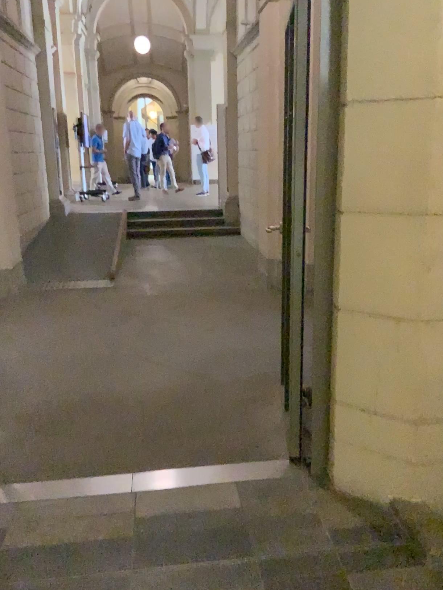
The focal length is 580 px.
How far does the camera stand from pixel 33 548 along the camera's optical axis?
2236 millimetres

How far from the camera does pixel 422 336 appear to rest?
7.26 ft

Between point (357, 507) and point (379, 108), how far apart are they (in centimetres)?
161

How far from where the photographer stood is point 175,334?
4.78 metres

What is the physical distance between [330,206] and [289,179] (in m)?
0.85

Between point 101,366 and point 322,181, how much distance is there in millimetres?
2319

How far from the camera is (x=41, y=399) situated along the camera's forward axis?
3.57 metres

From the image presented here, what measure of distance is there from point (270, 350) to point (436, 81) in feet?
8.92

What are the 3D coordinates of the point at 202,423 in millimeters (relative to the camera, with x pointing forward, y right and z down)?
(3239, -106, 716)

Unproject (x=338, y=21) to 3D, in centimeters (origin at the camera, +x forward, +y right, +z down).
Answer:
(223, 45, -106)

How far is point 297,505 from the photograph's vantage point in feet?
8.12

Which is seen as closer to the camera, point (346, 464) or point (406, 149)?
point (406, 149)

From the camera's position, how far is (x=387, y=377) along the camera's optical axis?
231 centimetres

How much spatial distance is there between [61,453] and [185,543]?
0.98m

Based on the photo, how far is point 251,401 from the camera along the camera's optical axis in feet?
11.5

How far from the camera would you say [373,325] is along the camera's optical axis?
230 centimetres

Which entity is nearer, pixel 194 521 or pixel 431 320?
pixel 431 320

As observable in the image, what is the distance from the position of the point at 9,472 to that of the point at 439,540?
192 centimetres

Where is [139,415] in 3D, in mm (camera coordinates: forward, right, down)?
(3353, -469, 693)

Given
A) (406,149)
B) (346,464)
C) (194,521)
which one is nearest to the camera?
(406,149)

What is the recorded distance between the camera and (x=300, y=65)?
9.36 feet

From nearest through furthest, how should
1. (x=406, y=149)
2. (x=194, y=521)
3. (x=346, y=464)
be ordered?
(x=406, y=149)
(x=194, y=521)
(x=346, y=464)

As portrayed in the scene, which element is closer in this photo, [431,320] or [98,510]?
[431,320]
